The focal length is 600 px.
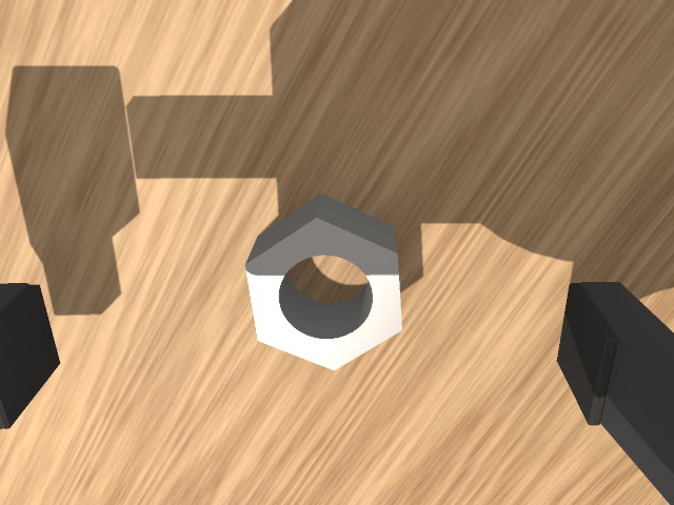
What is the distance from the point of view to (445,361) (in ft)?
0.405

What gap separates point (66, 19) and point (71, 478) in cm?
9.8

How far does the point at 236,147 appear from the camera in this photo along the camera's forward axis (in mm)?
107

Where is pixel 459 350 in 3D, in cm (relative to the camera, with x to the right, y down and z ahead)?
(2.5, 2.0, 12.2)

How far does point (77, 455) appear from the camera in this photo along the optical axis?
136 millimetres

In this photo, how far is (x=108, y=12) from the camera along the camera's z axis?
0.100 metres

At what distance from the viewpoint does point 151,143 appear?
10.8 cm

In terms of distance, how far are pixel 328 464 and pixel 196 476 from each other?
3.0 centimetres

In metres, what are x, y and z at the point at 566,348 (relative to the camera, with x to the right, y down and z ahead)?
(0.040, 0.017, 0.102)

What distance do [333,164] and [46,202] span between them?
53mm

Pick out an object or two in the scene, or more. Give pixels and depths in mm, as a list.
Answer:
- nut [316, 320]: 112 mm

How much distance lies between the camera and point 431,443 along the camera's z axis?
132mm

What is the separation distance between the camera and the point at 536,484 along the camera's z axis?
13.5 centimetres

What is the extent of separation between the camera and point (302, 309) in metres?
0.113

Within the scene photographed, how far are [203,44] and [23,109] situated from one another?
34 mm
